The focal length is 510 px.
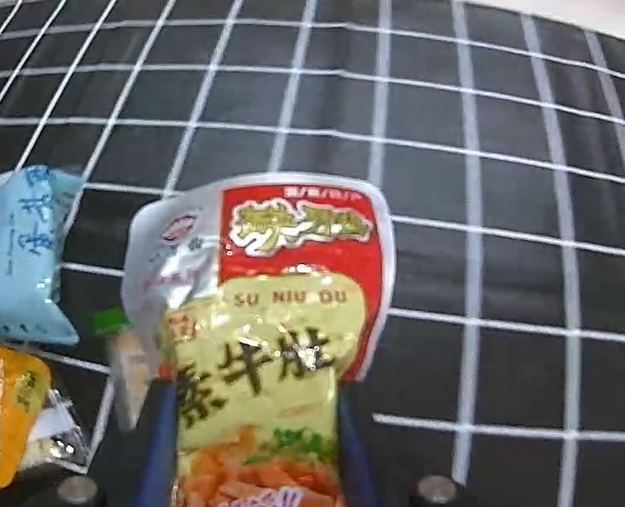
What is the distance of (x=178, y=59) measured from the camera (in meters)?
0.302

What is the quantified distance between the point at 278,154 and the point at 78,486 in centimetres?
21.5

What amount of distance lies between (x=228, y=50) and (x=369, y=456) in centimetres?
28.0

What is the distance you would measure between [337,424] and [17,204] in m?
0.192

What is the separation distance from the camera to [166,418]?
0.096 m

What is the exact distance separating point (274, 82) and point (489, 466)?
0.773 feet

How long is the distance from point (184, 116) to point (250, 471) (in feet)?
0.747

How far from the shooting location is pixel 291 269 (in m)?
0.126

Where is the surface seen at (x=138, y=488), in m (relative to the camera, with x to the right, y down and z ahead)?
(-0.028, 0.039, 0.074)

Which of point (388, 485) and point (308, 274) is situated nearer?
point (388, 485)

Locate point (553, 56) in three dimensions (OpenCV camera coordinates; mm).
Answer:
(169, -135, 303)

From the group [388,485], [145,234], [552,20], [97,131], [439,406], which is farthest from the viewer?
[552,20]

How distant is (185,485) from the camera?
0.100 m

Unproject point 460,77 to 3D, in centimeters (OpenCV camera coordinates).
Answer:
(9.3, -10.8, 29.1)

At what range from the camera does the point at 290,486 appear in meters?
0.099

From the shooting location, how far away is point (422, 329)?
0.730 feet

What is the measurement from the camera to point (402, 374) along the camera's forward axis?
0.701 ft

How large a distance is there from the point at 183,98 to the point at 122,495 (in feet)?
0.839

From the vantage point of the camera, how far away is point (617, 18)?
3.220 ft

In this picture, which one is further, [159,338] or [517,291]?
[517,291]

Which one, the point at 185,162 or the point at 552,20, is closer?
the point at 185,162

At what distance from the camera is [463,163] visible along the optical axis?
262mm

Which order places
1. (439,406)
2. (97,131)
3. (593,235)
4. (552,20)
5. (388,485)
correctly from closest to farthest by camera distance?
1. (388,485)
2. (439,406)
3. (593,235)
4. (97,131)
5. (552,20)
